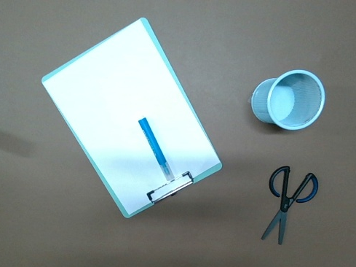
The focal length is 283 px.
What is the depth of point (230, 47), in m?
0.507
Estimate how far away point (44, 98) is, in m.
0.523
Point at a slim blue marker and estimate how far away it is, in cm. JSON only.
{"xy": [155, 148], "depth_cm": 53.1}
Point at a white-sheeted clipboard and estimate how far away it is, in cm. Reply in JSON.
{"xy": [102, 109], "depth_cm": 52.7}
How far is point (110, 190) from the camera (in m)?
0.560
